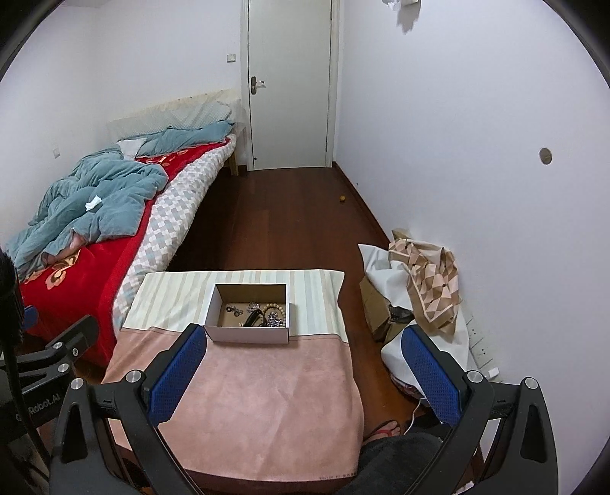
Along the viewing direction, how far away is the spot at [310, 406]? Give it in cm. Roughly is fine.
39cm
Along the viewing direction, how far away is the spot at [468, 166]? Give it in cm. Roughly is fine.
63cm
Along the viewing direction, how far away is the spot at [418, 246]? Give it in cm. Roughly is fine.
97cm
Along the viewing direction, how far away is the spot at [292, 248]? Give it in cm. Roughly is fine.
145cm
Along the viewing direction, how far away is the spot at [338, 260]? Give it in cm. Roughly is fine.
137cm
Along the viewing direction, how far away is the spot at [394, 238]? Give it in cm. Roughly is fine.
110cm
